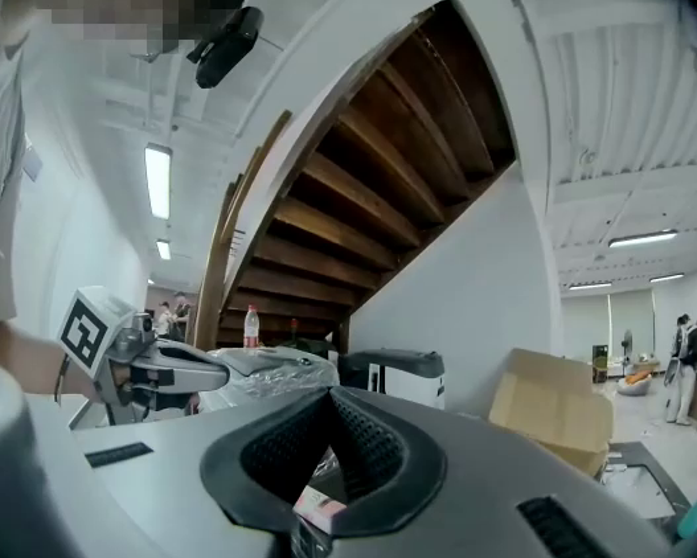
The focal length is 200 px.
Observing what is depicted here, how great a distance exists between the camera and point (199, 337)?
3.757 ft

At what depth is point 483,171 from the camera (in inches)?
49.04

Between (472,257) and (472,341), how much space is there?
1.996 feet

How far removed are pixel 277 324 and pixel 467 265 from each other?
5.449 ft

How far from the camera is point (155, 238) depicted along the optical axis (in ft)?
9.074

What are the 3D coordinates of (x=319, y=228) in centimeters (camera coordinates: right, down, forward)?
(-16.8, -29.8, 114.2)

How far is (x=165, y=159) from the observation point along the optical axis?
963mm

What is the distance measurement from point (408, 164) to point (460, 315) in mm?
1084

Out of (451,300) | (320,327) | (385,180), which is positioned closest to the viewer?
(385,180)

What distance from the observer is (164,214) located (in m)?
1.661

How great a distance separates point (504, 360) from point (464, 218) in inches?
41.89

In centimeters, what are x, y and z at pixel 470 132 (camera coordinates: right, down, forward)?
(73.6, -87.3, 96.3)

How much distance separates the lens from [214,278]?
4.192 ft

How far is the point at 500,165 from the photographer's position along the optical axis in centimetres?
121.2

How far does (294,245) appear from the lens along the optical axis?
4.114 feet

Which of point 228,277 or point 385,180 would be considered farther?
point 228,277

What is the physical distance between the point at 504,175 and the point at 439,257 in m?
0.843

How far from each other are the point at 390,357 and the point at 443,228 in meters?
1.065

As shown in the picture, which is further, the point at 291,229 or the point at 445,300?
the point at 445,300

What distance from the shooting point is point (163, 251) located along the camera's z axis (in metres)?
2.703

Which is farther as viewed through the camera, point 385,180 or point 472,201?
point 472,201

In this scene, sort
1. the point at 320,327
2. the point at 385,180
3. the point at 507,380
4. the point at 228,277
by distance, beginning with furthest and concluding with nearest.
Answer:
the point at 320,327 > the point at 228,277 > the point at 385,180 > the point at 507,380

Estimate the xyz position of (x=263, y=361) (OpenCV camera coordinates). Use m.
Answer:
(-0.337, 0.332, 0.725)
